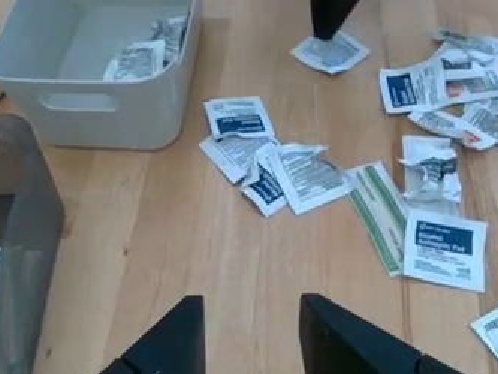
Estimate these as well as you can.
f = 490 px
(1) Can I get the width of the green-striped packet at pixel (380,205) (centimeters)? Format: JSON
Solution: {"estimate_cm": 3.1}
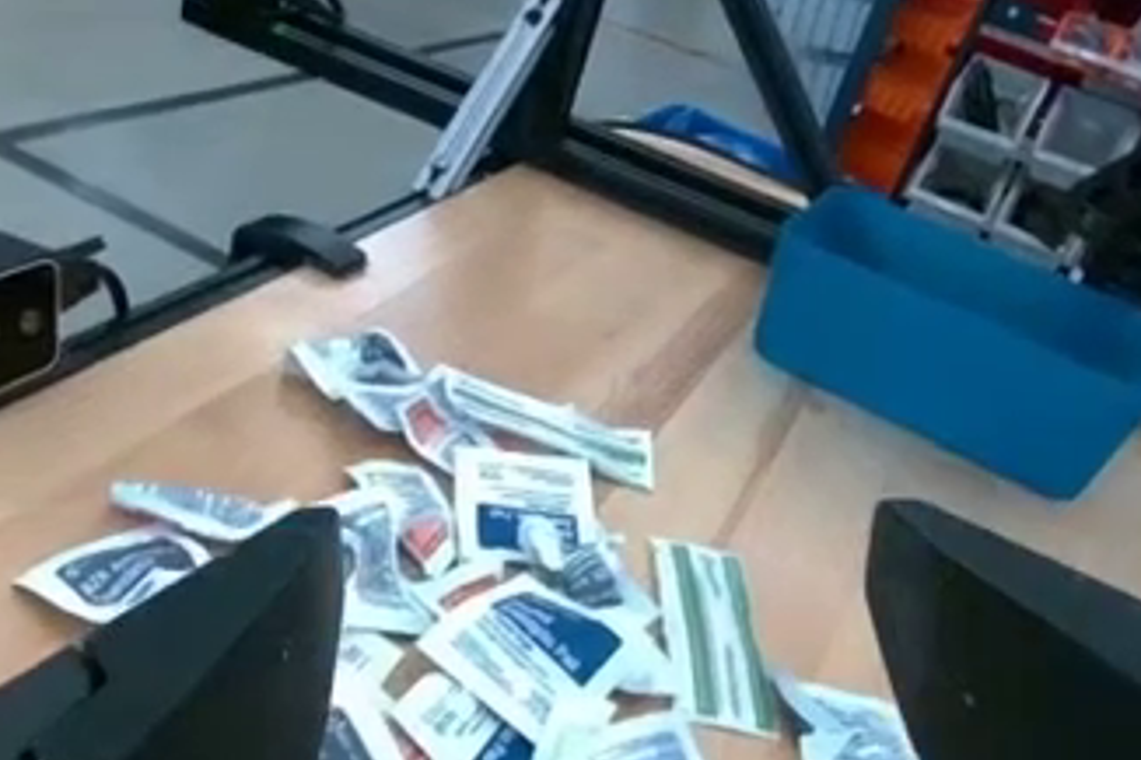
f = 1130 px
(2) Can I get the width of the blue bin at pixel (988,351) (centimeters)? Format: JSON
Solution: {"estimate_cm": 17.6}
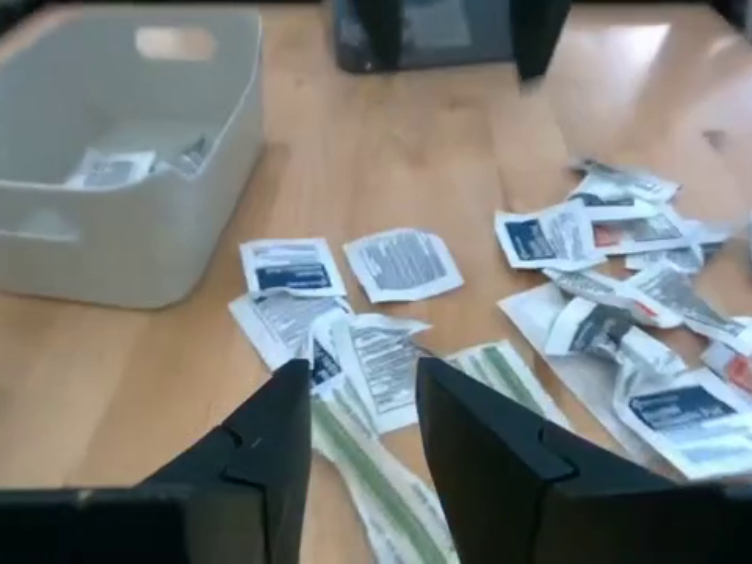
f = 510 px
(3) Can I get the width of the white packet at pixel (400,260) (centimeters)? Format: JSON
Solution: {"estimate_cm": 5.2}
